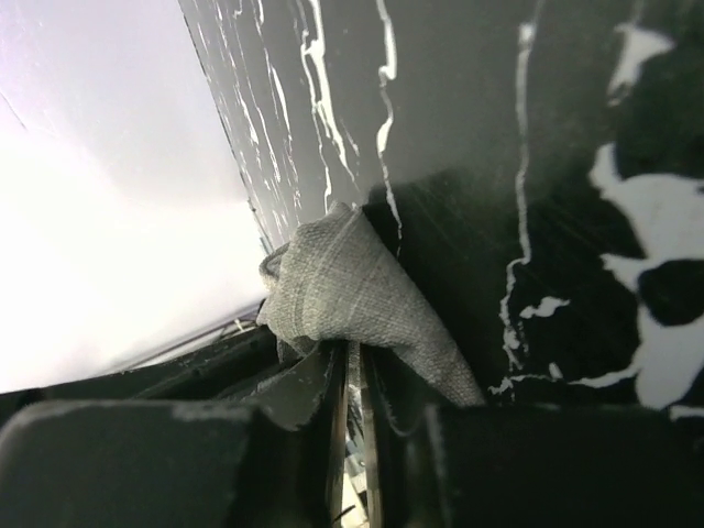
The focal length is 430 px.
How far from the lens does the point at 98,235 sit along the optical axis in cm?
64.4

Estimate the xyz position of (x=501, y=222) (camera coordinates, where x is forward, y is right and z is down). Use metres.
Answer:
(0.066, 0.022, -0.007)

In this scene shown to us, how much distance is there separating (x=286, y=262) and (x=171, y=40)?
0.497 meters

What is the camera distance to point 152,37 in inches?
18.78

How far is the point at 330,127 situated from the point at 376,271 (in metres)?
0.049

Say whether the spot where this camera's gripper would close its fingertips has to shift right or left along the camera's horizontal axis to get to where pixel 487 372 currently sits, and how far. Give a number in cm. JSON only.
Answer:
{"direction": "right", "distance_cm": 3.0}

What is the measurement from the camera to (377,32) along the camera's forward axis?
0.077 metres

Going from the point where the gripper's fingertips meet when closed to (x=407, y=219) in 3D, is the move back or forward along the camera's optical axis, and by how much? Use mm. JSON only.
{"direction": "back", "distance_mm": 49}

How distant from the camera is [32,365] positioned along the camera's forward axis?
0.736 m

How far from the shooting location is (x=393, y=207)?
0.346 feet

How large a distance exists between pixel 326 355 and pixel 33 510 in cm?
7.7

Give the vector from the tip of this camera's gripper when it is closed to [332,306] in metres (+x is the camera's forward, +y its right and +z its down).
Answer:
(-0.047, -0.004, -0.010)

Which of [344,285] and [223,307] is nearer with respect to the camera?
[344,285]

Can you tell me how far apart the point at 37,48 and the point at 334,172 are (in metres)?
0.490

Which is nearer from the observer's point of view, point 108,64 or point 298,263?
point 298,263

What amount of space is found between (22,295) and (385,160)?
29.77 inches

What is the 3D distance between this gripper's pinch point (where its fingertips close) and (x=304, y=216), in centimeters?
10.4

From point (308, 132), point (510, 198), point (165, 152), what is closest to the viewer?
point (510, 198)

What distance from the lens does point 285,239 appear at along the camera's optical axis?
390 mm

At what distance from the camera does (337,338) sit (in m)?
0.108

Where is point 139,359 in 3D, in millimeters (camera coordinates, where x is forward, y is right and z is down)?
(890, -452, 188)

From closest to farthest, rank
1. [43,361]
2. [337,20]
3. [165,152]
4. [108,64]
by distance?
[337,20], [108,64], [165,152], [43,361]

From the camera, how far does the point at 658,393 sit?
50mm

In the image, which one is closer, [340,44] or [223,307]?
[340,44]

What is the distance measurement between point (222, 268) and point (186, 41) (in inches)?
16.55

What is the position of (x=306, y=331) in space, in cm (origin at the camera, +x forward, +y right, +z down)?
(10.9, -1.3, 1.6)

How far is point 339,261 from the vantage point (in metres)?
0.104
